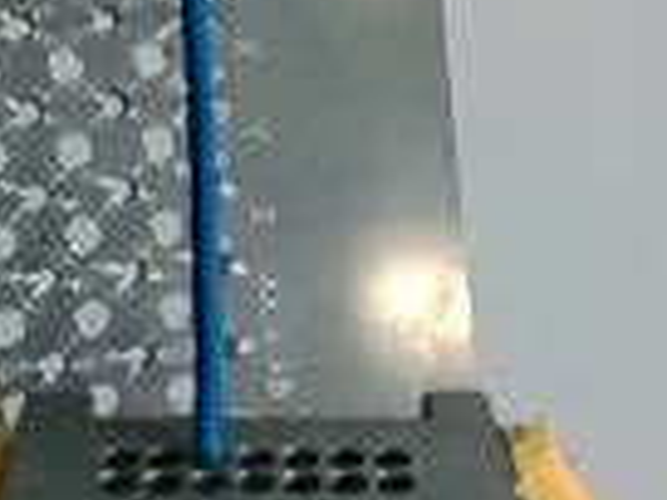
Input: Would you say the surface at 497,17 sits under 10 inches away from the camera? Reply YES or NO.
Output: NO
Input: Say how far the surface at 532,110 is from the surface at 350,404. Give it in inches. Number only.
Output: 3.8
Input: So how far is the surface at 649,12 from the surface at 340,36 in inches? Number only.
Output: 3.9
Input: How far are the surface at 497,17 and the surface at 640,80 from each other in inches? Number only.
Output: 1.7
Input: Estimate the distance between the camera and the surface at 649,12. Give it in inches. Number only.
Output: 16.0
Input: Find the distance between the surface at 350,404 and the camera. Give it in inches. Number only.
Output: 14.0
